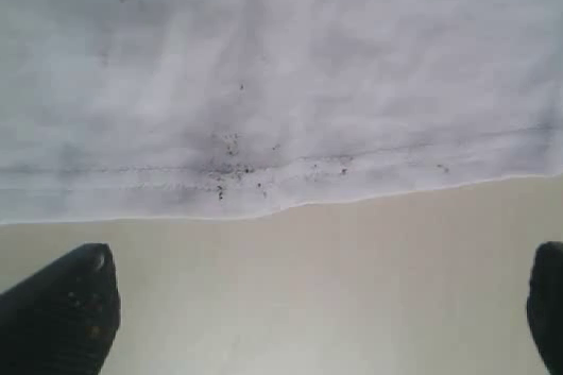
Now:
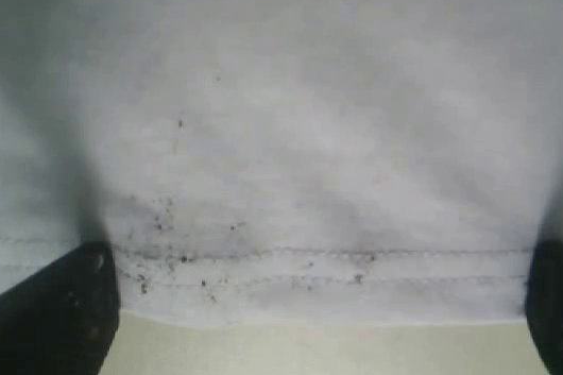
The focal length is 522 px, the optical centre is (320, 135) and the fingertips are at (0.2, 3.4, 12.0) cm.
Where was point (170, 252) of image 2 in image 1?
[238, 167]
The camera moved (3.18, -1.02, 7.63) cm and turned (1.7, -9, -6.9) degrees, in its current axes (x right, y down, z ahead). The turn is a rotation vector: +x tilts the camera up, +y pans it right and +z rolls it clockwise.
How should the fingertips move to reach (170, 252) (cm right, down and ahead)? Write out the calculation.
In image 1: (238, 167)
Lens distortion: small
Corrected for the turn = (238, 167) rotated by (-1.7, 9, 6.9) degrees = (316, 177)
Shift in x = 316 - 170 = 146 px
Pixels from centre = 316 - 320 = -4 px
Depth = (focal length * move right - pixels from centre * move ahead) / shift = (522 * 3.18 - (-4) * 7.63) / 146 = (1659.96 - (-30.52)) / 146 = 1690.48 / 146 = 11.6 cm
Right of the camera = (x - centre x) * depth / focal length = (170 - 320) * 11.6 / 522 = -3.3 cm
Down from the camera = (y - centre y) * depth / focal length = (252 - 135) * 11.6 / 522 = 2.6 cm
From the fingertips = (right, down, depth) - fingertips = (-3.3, 2.6, 11.6) - (0.2, 3.4, 12.0) = (-3.5, -0.8, -0.4) cm
If I closed now, would that point be between the fingertips? maybe
